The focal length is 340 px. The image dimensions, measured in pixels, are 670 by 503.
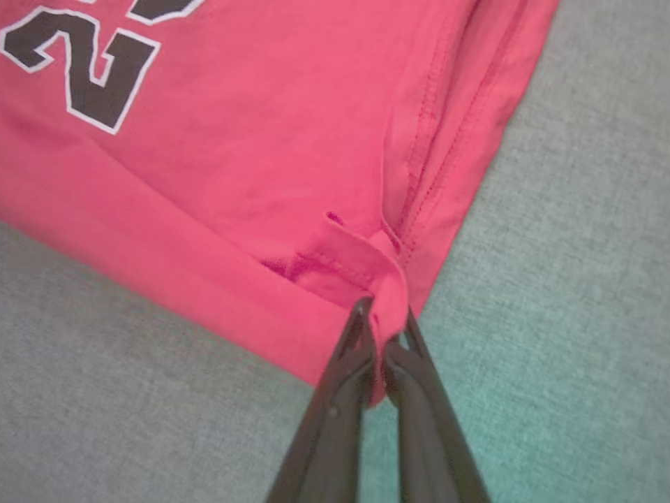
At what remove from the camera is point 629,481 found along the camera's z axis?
95mm

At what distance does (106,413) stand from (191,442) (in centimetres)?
3.7

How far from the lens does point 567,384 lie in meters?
0.104

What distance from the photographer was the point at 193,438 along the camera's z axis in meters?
0.127

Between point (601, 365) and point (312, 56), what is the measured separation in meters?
0.160

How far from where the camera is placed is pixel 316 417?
0.065 m

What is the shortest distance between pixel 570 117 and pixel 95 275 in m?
0.196

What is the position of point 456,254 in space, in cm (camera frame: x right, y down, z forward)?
(4.4, 0.1, 12.0)

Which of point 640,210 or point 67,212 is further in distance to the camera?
point 67,212

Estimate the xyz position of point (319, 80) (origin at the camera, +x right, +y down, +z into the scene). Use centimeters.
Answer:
(-0.6, -6.8, 14.4)

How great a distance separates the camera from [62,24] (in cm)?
17.2

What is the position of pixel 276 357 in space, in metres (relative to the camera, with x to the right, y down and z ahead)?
(-0.020, 0.036, 0.118)

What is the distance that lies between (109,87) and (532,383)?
0.670 ft

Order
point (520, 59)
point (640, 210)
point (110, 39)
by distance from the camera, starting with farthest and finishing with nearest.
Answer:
point (110, 39), point (520, 59), point (640, 210)

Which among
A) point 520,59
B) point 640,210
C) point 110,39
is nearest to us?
point 640,210

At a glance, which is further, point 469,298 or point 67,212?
point 67,212

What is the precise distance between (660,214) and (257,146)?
0.153 m

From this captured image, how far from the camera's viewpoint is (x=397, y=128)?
0.125 m

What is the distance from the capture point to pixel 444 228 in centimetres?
11.9

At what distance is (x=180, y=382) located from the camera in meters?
0.131

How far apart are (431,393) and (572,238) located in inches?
3.50

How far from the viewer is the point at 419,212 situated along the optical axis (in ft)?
0.396
